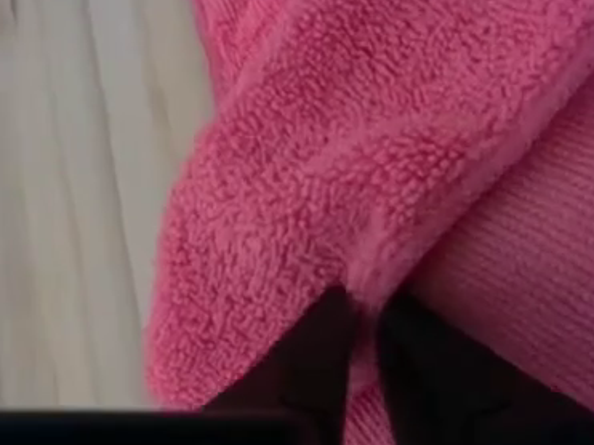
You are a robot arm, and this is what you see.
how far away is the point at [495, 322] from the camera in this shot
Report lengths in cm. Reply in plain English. I'd estimate 9.5 cm.
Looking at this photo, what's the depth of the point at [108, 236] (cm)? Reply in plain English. Close to 18.7 cm.
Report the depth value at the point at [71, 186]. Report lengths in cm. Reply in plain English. 20.3 cm, roughly.
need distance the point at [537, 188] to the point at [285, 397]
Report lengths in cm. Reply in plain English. Approximately 6.2 cm.
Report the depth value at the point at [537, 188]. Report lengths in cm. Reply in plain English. It's roughly 9.3 cm from the lens.
